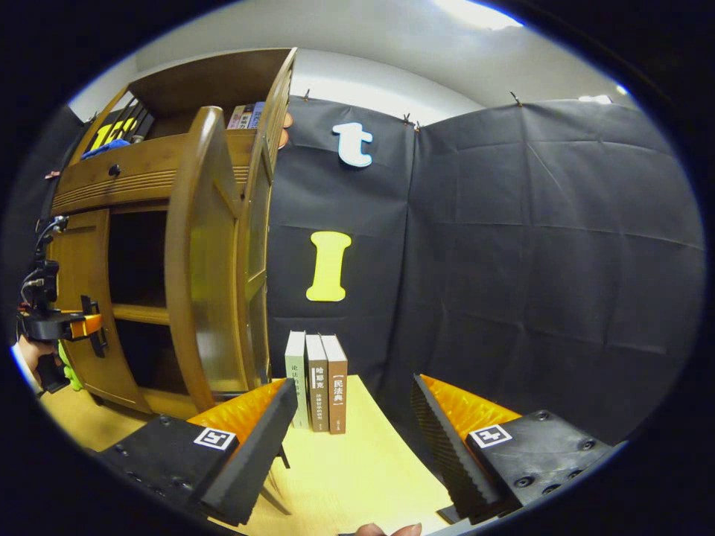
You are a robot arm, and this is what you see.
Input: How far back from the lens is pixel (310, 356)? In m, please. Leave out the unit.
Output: 0.48
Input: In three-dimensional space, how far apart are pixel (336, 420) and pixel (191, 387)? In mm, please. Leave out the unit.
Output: 539
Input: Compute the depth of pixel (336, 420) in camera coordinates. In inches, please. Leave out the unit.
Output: 19
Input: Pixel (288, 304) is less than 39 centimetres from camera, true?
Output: Nope.
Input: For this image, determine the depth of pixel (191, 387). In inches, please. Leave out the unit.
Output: 4
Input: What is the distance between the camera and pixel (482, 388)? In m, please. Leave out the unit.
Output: 0.71
